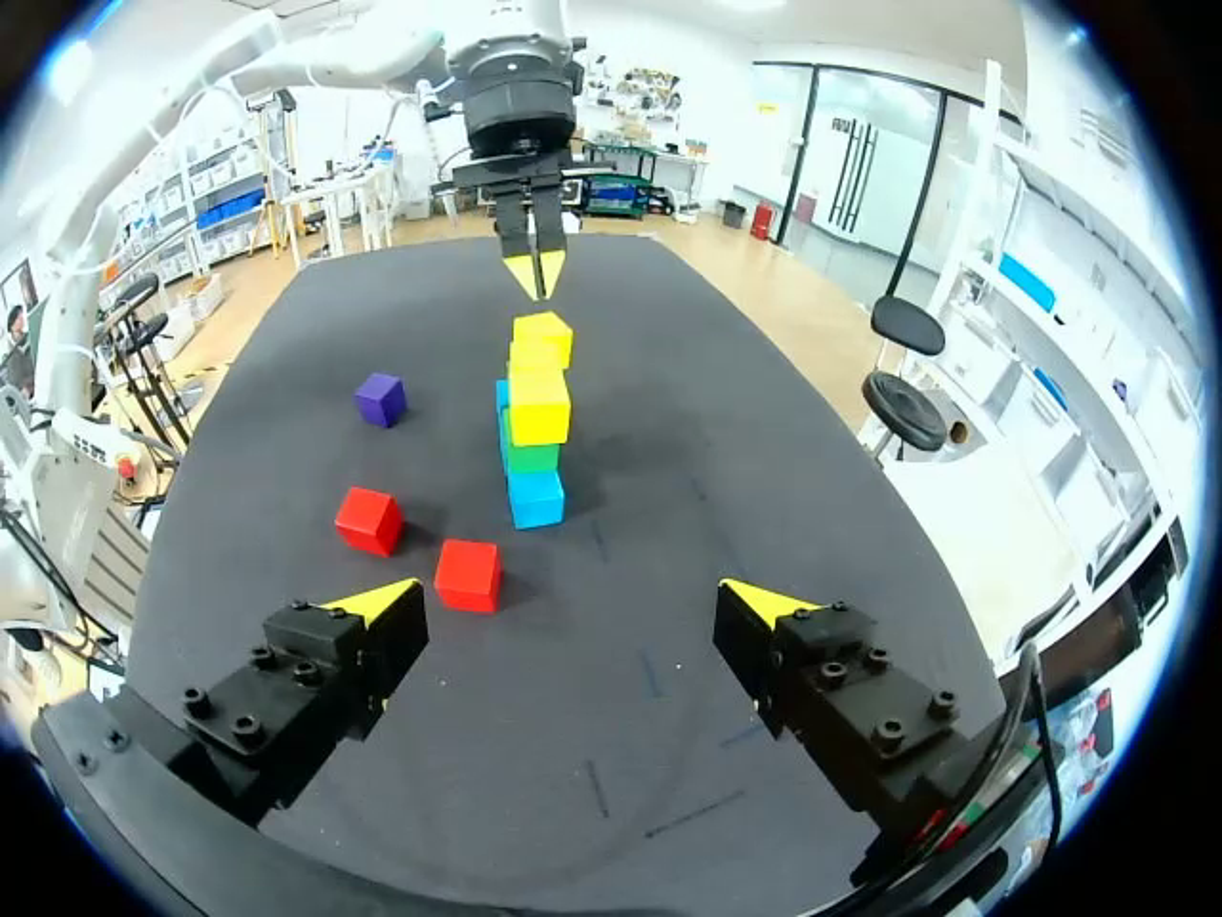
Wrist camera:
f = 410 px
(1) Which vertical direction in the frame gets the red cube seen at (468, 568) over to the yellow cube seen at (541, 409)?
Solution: Up
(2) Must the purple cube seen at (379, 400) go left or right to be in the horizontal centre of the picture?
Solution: Right
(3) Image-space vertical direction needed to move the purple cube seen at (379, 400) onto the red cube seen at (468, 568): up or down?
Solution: Down
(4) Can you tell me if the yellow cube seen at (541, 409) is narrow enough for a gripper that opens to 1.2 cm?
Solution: No
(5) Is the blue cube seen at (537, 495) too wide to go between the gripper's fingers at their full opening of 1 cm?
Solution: Yes
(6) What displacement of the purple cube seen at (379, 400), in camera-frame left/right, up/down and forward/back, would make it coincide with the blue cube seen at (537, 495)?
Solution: Right: 13.1 cm, then down: 6.5 cm, then back: 4.3 cm
